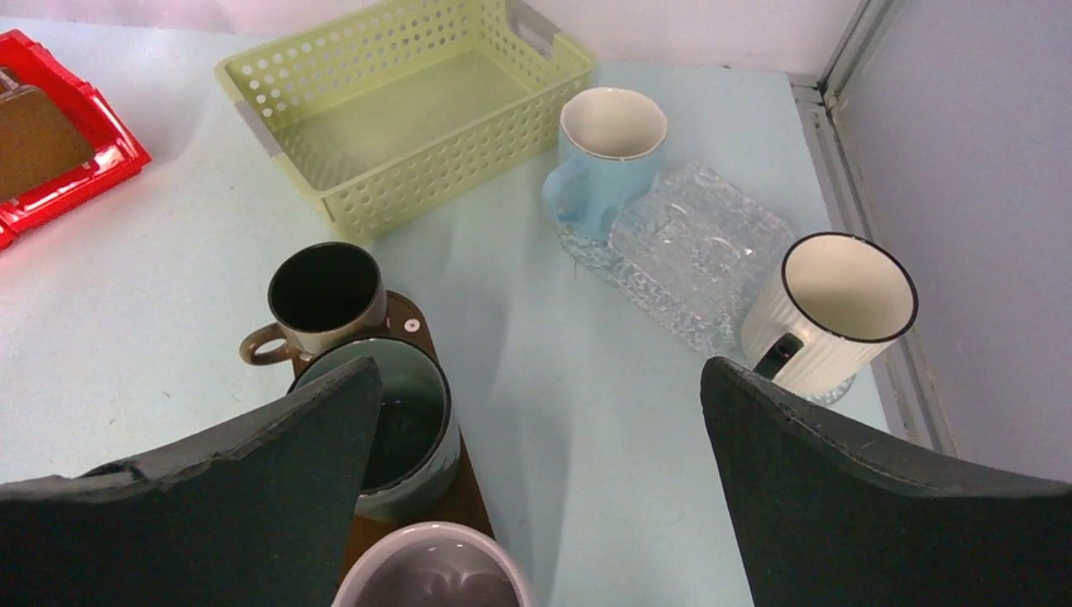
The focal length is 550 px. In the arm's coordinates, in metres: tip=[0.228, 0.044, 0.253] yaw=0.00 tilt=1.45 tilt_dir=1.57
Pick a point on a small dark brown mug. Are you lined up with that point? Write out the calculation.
Small dark brown mug: at (325, 287)
Spot straight below the gripper: (540, 534)
Offset right in the picture ≈ -0.142 m
Offset up in the picture ≈ 0.137 m
Picture right, in the arm's axes = (cos(yaw), sin(yaw)) = (cos(0.00), sin(0.00)) = (1.000, 0.000)
Picture up, in the arm's axes = (-sin(yaw), cos(yaw)) = (0.000, 1.000)
Move = offset right · picture right + offset up · picture up = -0.142 · (1.000, 0.000) + 0.137 · (0.000, 1.000) = (-0.142, 0.137) m
New position = tip + move = (0.228, 0.044) + (-0.142, 0.137) = (0.086, 0.181) m
Distance to move = √((-0.142)² + 0.137²) = 0.197 m
Lined up (within 0.02 m)? 0.197 ≥ 0.02, so no
